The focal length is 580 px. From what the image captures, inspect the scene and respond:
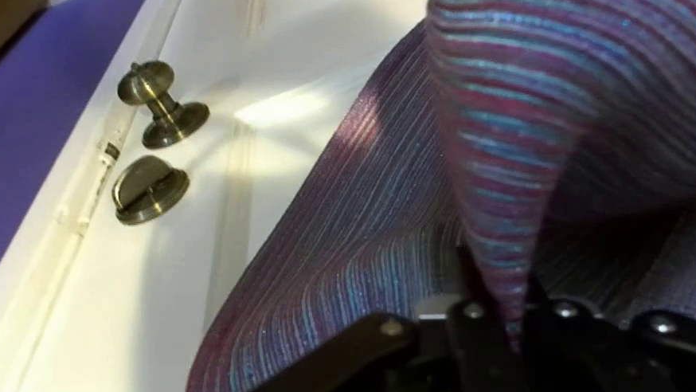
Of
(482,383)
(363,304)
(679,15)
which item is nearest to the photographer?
(482,383)

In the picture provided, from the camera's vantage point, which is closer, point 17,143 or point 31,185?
point 31,185

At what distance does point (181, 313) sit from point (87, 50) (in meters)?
0.68

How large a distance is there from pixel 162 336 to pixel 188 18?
2.082 ft

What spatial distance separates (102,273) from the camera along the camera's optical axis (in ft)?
1.39

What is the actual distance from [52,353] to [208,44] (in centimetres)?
47.3

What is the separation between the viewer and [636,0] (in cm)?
11.8

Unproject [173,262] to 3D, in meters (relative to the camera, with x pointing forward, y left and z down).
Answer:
(0.402, 0.118, 0.046)

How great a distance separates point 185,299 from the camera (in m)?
0.37

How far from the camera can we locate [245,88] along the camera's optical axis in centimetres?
58.4

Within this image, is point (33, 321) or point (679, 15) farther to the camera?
point (33, 321)

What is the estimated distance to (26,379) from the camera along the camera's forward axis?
14.29 inches

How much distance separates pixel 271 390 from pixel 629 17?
0.333 ft

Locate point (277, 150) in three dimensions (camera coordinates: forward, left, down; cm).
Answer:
(49.8, 5.9, -3.8)

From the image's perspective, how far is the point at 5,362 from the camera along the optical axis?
1.220 feet

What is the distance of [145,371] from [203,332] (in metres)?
0.04

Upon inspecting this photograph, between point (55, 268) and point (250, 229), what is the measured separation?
0.493 ft

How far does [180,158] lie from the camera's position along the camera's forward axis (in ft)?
1.69

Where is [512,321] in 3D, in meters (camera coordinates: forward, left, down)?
(0.136, -0.039, 0.030)

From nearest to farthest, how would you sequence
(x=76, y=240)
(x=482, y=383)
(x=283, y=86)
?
1. (x=482, y=383)
2. (x=76, y=240)
3. (x=283, y=86)

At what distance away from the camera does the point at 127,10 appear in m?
1.01

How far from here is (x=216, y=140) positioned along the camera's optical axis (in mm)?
519
